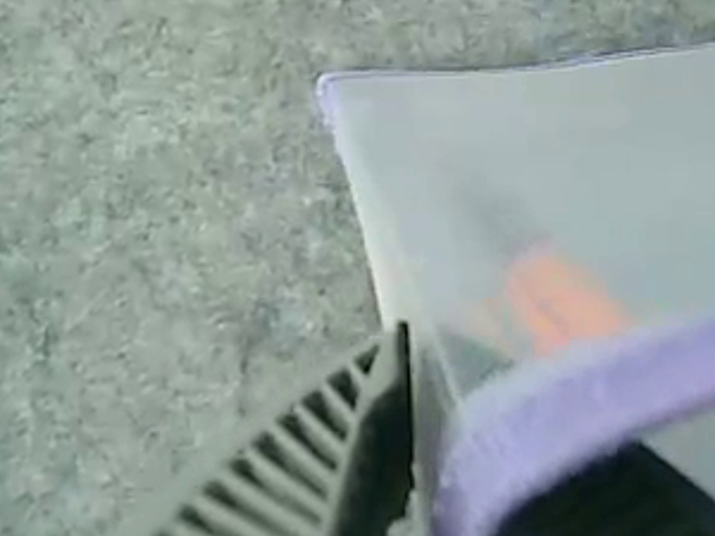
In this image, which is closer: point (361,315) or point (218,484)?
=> Point (218,484) is nearer the lens.
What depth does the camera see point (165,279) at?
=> Looks like 11.6 in.
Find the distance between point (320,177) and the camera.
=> The camera is 11.6 in from point (320,177).
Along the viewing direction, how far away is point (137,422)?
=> Estimated at 11.3 in.
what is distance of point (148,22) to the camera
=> 12.3 in from the camera.
